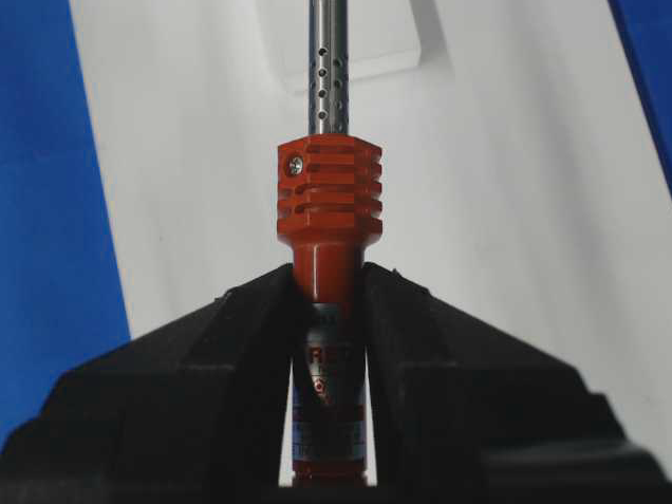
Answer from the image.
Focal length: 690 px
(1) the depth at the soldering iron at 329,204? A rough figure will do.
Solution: I'd say 15 cm.
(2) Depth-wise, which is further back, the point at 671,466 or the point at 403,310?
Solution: It would be the point at 671,466.
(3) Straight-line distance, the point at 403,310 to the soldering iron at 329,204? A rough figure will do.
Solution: 5 cm or so.
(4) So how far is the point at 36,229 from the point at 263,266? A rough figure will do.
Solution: They're about 10 cm apart.
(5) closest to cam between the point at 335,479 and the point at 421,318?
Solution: The point at 421,318 is nearer the lens.
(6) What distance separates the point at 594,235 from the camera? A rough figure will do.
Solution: It's about 27 cm away.
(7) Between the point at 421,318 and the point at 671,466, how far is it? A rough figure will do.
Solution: 20 cm or so.
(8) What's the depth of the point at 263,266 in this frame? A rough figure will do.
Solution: 27 cm from the camera.
